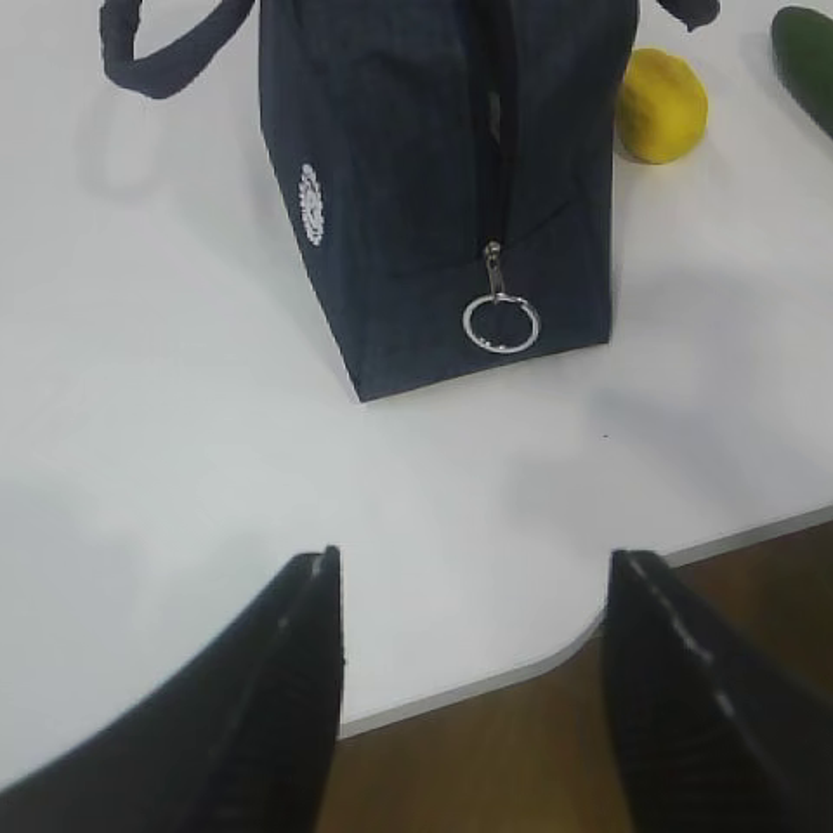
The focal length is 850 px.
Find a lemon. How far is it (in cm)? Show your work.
Location: (665, 106)
Opposite edges: (658, 164), (666, 53)
Size in pixels = sqrt((666 - 658)^2 + (164 - 53)^2) = 111 px
Actual size ≈ 5.4 cm
Distance = focal length * actual size / size in pixels = 850 * 5.4 / 111 = 41.4 cm
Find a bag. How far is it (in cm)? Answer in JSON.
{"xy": [434, 181], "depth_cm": 28.2}
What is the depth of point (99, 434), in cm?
34.0
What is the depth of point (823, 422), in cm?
34.7
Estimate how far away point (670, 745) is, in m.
0.09
